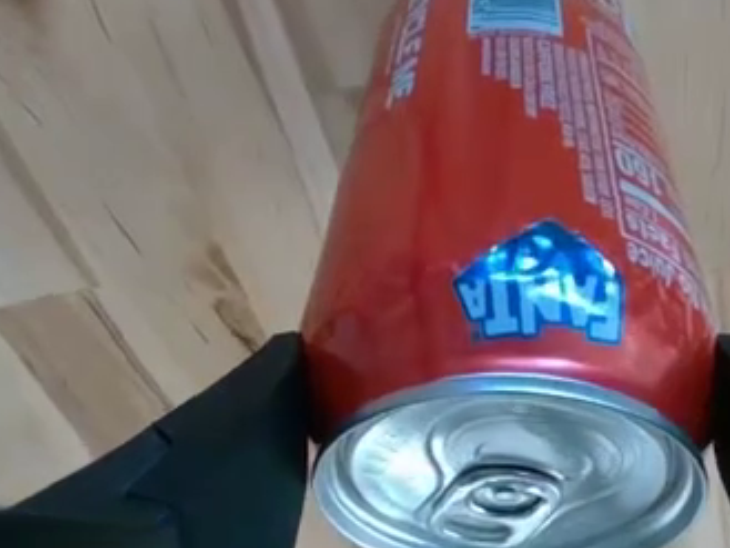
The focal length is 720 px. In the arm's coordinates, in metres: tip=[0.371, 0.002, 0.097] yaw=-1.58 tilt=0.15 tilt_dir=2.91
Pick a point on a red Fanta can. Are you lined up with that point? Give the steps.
Red Fanta can: at (509, 240)
Where the gripper would land: (525, 364)
Gap right in the image ≈ -0.004 m
Gap up in the image ≈ 0.025 m
Image right, in the arm's axes = (cos(yaw), sin(yaw)) = (cos(-1.58), sin(-1.58)) = (-0.009, -1.000)
Image up, in the arm's axes = (-sin(yaw), cos(yaw)) = (1.000, -0.009)
Move = gap right · image right + gap up · image up = -0.004 · (-0.009, -1.000) + 0.025 · (1.000, -0.009) = (0.025, 0.004) m
New position = tip + move = (0.371, 0.002) + (0.025, 0.004) = (0.396, 0.006) m
Distance to move = √(0.025² + 0.004²) = 0.025 m
Lined up (within 0.02 m)? 0.025 ≥ 0.02, so no
